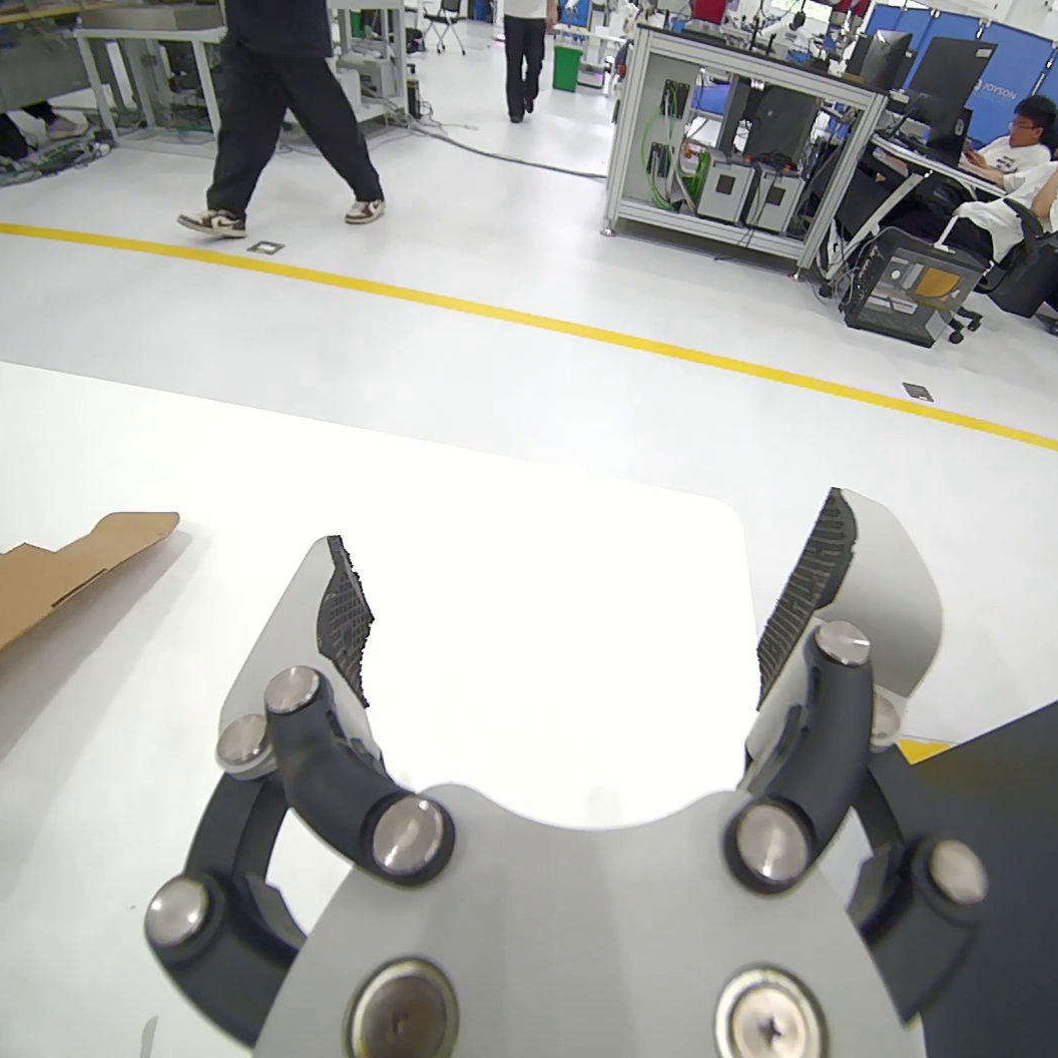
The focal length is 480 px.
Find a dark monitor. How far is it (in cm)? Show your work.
Location: (952, 67)
Edges: (936, 97), (965, 40)
Apparent span = √((965 - 936)² + (97 - 40)²) = 64 px
Real span ≈ 23.4 cm
Depth = focal length × real span / apparent span = 480 × 23.4 / 64 = 175.5 cm
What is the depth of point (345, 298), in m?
1.83
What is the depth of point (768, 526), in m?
1.38
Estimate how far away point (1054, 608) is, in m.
1.36
